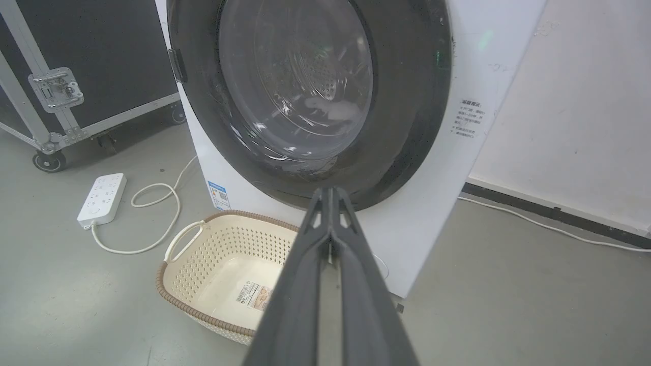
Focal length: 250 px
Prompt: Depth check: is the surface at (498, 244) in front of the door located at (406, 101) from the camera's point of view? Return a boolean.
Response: False

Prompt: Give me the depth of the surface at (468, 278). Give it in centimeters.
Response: 65.1 cm.

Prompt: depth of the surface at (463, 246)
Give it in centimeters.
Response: 73.5 cm.

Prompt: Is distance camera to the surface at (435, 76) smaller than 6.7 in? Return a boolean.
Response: False

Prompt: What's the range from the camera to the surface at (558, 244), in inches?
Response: 29.1 in.

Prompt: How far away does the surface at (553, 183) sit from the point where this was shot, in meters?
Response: 0.761 m.

